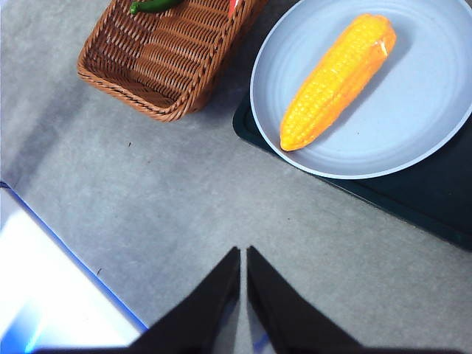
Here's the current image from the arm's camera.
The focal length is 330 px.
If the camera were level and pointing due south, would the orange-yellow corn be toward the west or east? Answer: west
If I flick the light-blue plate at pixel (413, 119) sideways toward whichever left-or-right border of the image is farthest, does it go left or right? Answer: left
